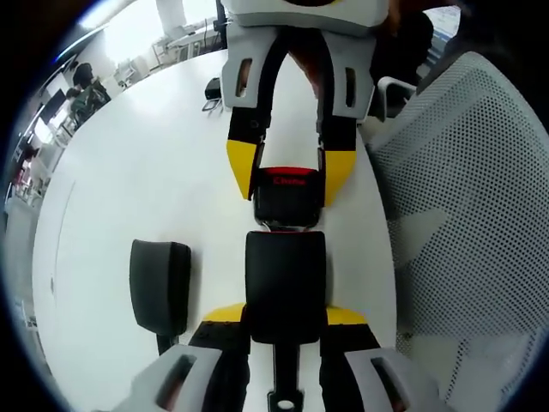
**Question:** Need depth of the point at (263, 344) from the camera. Roughly is fine.
**Answer:** 111 mm

**Question:** If you measured straight from the point at (311, 145) to the point at (405, 184) with a ruler, what would you get? Roughly is fine.
**Answer:** 102 mm

**Question:** Say the depth of the point at (183, 322). Roughly is fine.
**Answer:** 108 mm

**Question:** Depth to the point at (416, 112), please. Roughly is fine.
**Answer:** 119 mm

**Question:** Estimate the distance from the camera to the point at (164, 177). Roughly is fine.
**Answer:** 161 mm

